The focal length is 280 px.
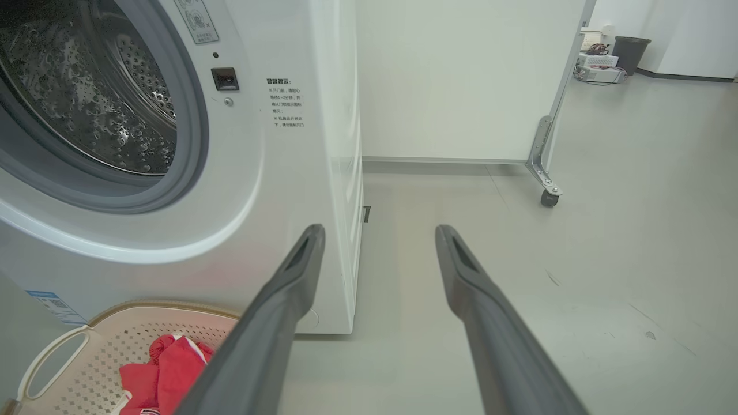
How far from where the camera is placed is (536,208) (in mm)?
830

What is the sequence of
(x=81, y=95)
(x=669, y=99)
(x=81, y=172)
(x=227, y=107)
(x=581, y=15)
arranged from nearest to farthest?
1. (x=227, y=107)
2. (x=81, y=172)
3. (x=81, y=95)
4. (x=581, y=15)
5. (x=669, y=99)

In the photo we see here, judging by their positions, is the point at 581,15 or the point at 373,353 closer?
the point at 373,353

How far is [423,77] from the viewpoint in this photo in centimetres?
77.5

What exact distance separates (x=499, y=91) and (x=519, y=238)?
40.9 cm

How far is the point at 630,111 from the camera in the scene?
1527mm

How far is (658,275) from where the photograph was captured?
0.616m

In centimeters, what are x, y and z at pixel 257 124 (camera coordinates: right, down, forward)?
(-10.4, -7.8, 27.0)

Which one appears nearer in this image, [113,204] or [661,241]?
[113,204]

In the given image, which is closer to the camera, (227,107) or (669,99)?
(227,107)

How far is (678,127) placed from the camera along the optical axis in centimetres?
134.9

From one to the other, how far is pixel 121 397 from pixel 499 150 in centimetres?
105.3

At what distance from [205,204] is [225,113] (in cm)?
12.8

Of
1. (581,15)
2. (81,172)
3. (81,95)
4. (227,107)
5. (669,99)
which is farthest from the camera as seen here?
(669,99)

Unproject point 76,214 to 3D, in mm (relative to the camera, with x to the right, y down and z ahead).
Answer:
(-384, 11, 361)

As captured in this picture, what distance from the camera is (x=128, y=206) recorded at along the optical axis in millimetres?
348

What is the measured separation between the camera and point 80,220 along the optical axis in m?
0.366

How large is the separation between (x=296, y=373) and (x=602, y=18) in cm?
334.9

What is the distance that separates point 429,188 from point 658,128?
1349mm

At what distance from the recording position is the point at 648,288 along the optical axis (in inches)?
23.20

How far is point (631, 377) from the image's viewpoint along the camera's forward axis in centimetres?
44.6

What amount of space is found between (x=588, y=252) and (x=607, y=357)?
286 mm

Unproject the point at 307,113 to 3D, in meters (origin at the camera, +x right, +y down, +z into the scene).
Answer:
(-0.054, -0.084, 0.256)
